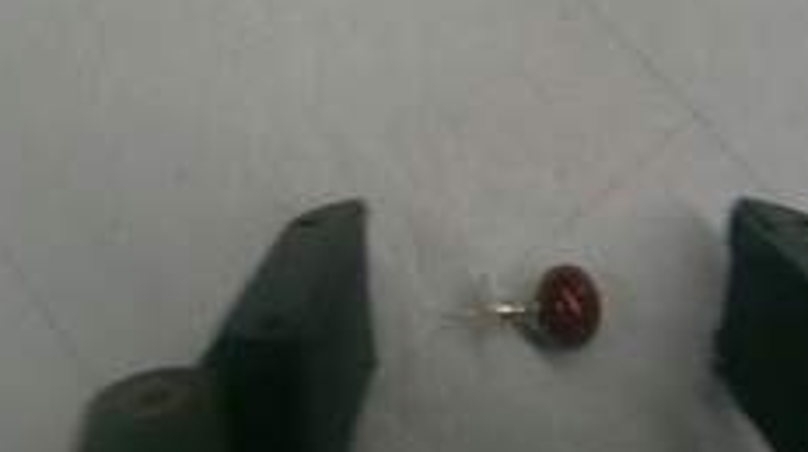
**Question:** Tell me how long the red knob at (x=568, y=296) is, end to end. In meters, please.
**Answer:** 0.011 m

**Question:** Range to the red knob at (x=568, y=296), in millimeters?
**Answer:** 100 mm

